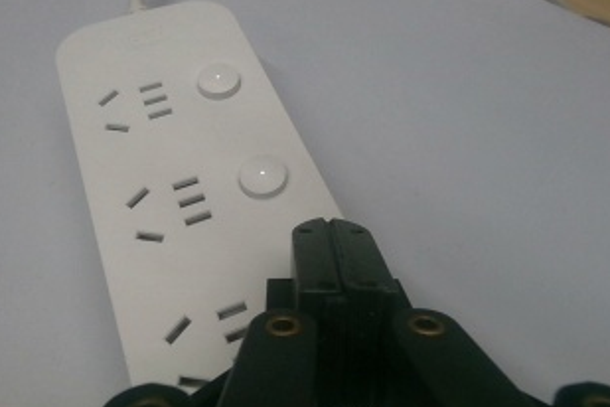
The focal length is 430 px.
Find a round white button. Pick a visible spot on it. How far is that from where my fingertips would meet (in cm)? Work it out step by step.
Where the fingertips would meet: at (313, 254), depth: about 11.2 cm
Round white button: at (263, 172), depth: about 12.9 cm
Ahead = object depth - fingertip depth = 12.9 - 11.2 = 1.7 cm
Right of the fingertips: about -1.4 cm
Down from the fingertips: about -2.3 cm
Distance = sqrt(ahead^2 + right^2 + down^2) = sqrt(1.7^2 + (-1.4)^2 + (-2.3)^2) = 3.2 cm
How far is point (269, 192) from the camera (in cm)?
12.6
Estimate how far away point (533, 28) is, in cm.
21.3
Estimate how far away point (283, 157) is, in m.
0.134
